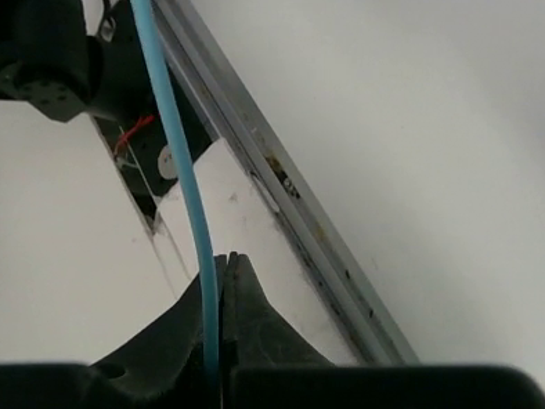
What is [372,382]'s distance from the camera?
0.03 m

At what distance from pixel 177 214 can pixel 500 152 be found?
25.1 cm

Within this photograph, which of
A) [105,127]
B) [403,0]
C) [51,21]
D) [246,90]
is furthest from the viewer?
[105,127]

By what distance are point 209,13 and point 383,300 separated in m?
0.27

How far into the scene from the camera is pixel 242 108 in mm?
413

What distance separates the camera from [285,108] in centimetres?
38.8

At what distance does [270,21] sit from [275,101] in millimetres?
63

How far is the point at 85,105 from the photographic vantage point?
0.41 metres

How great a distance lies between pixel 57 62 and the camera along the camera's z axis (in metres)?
0.37

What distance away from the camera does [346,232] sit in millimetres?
349

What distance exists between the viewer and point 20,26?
14.02 inches

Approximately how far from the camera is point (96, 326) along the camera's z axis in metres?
0.51

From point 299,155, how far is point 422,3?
123 mm

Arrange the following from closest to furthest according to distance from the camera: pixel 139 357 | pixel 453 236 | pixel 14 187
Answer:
pixel 139 357 < pixel 453 236 < pixel 14 187

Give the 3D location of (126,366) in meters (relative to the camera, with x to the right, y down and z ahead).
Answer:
(-0.020, 0.022, 0.075)

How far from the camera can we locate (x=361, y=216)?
0.34 metres

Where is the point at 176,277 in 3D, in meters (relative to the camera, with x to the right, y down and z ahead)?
(-0.078, 0.059, 0.443)

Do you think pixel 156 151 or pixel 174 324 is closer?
pixel 174 324

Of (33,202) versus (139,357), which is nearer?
(139,357)

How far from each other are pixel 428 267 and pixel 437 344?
0.140 ft

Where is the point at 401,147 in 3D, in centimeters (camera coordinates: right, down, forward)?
(7.7, -3.5, 33.0)

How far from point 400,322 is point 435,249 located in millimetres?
48

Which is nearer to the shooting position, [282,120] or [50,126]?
[282,120]
